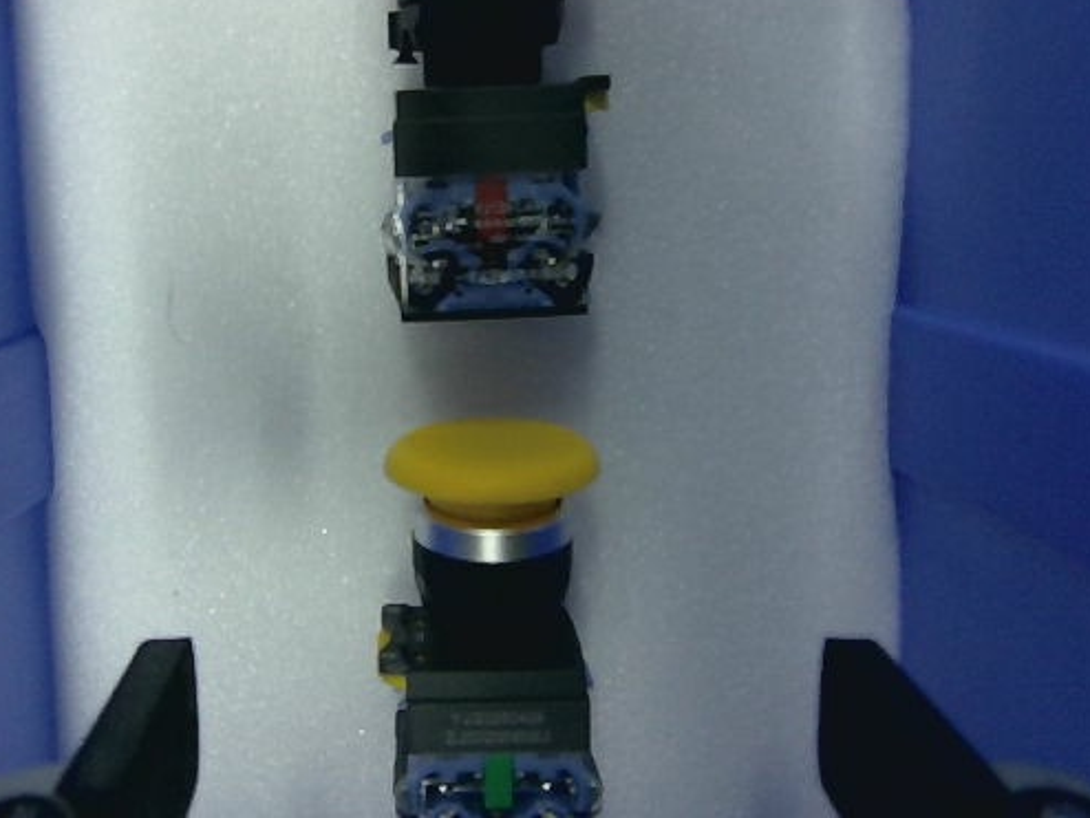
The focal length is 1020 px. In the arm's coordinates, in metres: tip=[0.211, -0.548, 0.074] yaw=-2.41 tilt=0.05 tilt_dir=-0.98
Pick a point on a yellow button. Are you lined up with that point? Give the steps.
Yellow button: at (488, 459)
Where the gripper would land: (508, 607)
Error right in the image: about -0.004 m
Error up in the image: about 0.026 m
Image right, in the arm's axes = (cos(yaw), sin(yaw)) = (cos(-2.41), sin(-2.41)) = (-0.744, -0.668)
Image up, in the arm's axes = (-sin(yaw), cos(yaw)) = (0.668, -0.744)
Move = error right * image right + error up * image up = -0.004 * (-0.744, -0.668) + 0.026 * (0.668, -0.744) = (0.020, -0.017) m
Goal = tip + move = (0.211, -0.548) + (0.020, -0.017) = (0.231, -0.565) m
Distance to move = sqrt(0.020^2 + (-0.017)^2) = 0.026 m
Lined up (within 0.02 m)? 0.026 >= 0.02, so no
